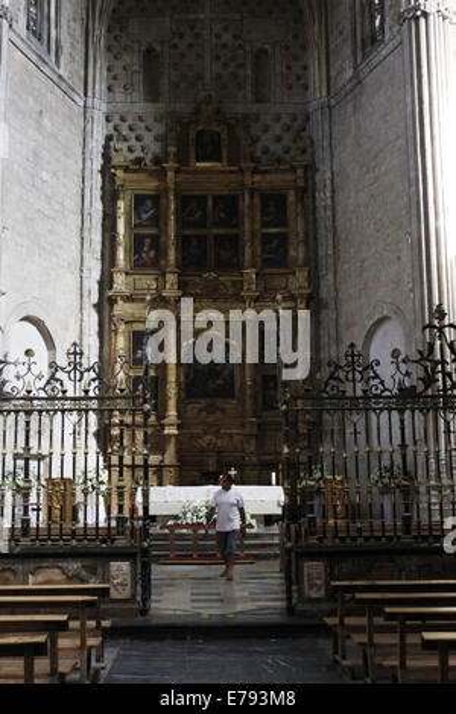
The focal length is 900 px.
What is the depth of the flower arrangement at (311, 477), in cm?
973.4
